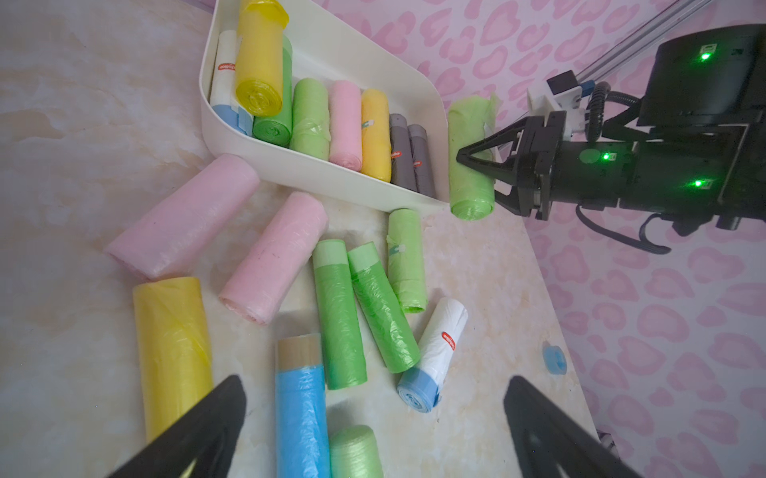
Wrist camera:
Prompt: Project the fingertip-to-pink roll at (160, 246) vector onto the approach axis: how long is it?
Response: about 12 cm

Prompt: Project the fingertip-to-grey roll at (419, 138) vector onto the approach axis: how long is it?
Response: about 43 cm

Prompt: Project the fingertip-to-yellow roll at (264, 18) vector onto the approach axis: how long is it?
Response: about 31 cm

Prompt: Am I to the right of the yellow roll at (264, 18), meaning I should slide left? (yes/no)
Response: yes

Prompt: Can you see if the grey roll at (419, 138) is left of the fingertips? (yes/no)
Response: no

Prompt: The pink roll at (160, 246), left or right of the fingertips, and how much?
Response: 17 cm left

